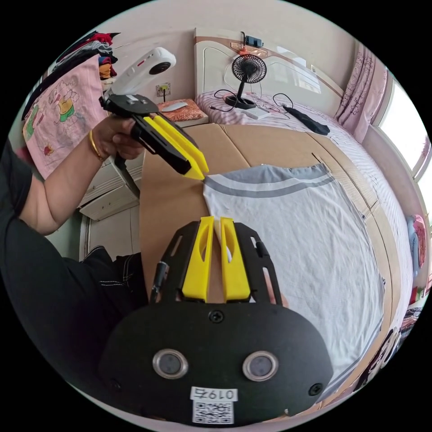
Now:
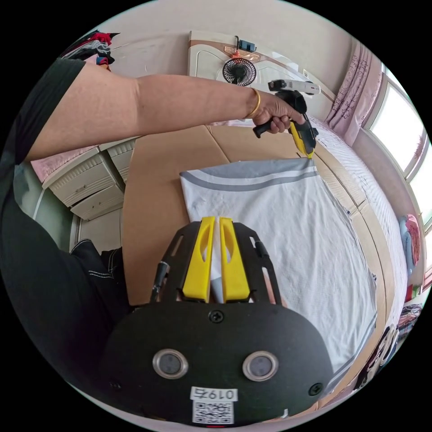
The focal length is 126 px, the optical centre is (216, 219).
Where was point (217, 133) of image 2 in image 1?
[232, 134]
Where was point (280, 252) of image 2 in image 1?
[304, 260]
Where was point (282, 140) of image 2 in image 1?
[297, 141]
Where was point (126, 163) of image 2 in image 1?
[136, 164]
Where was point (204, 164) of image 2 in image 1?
[224, 169]
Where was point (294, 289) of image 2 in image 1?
[315, 296]
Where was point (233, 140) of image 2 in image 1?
[250, 141]
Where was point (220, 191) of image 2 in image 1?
[243, 197]
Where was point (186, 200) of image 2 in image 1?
[208, 207]
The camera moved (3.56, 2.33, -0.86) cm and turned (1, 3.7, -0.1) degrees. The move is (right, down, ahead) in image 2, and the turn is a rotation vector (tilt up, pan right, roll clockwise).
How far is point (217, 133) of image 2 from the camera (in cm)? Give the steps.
Same point in image 1: (232, 134)
Lens distortion: too large to triangulate
Estimated depth ≈ 46.9 cm
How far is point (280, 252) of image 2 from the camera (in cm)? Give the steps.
Same point in image 1: (304, 260)
Lens distortion: too large to triangulate
Estimated depth ≈ 24.3 cm
